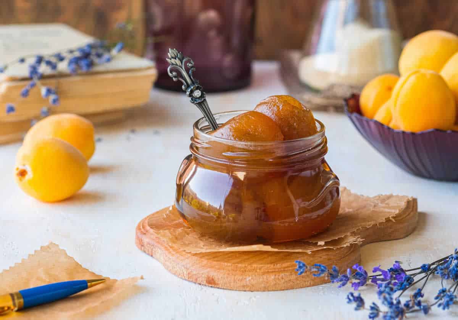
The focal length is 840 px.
what depth is the spoon in jar @ (190, 83) at
Round it. Tell me briefly.
48 cm, roughly.

Looking at this photo, what's the depth of the brown parchment paper @ (329, 239)? Round it. Tell me briefly.
Close to 47 cm.

In this picture, how far from the camera is the glass jar @ (256, 186)? Round it. Answer in a sentence.
The depth is 46 cm.

